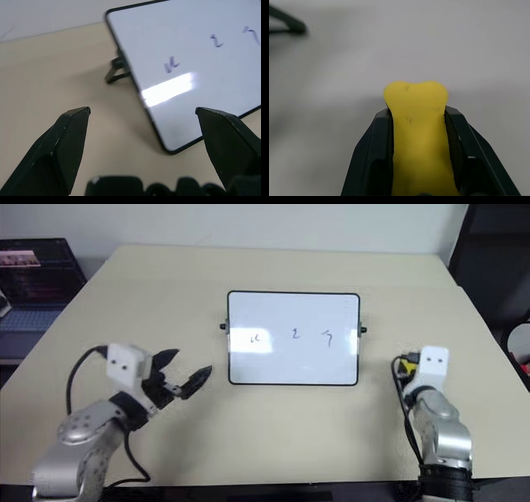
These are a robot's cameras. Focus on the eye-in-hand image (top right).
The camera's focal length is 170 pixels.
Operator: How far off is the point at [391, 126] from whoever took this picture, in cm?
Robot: 8.4 centimetres
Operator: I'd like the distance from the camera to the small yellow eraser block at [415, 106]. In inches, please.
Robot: 3.6 inches
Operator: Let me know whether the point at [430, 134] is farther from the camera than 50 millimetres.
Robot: Yes
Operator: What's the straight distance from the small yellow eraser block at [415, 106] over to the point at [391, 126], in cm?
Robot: 1.8 centimetres
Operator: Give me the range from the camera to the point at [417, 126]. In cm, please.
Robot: 8.6 centimetres
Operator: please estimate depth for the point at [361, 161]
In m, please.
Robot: 0.061 metres
